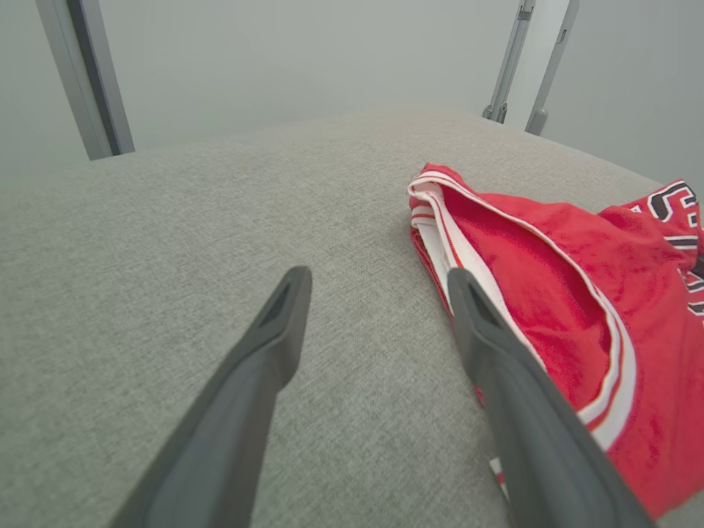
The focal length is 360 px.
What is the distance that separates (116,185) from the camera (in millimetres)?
252

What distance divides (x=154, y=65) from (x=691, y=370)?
2.268 ft

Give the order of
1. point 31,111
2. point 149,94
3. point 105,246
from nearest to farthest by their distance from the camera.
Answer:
1. point 105,246
2. point 31,111
3. point 149,94

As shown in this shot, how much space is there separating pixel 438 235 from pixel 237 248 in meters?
0.111

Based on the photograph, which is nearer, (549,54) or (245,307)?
(245,307)

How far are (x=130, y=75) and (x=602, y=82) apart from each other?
1.226 metres

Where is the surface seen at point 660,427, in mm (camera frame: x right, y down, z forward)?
(121, 65, 127)

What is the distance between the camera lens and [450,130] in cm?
38.7

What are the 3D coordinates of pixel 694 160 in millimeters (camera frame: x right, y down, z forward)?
(891, -270, 813)

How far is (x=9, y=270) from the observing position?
190 millimetres

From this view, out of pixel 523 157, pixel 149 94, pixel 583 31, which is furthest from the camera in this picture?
pixel 583 31

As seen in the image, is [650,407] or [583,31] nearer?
[650,407]

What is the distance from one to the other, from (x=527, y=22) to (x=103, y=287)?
1411mm

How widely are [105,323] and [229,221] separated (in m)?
0.086

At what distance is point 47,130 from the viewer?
504 mm

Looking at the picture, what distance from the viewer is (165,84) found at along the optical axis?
0.567 metres

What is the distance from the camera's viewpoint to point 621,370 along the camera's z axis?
0.137 meters

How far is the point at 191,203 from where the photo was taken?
23.8 centimetres

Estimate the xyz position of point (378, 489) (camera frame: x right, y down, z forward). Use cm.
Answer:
(0.9, 7.6, 12.2)

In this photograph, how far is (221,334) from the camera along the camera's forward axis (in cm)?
16.2

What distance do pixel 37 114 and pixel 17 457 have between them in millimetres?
540

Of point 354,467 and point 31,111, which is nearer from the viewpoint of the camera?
point 354,467

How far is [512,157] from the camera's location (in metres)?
0.344
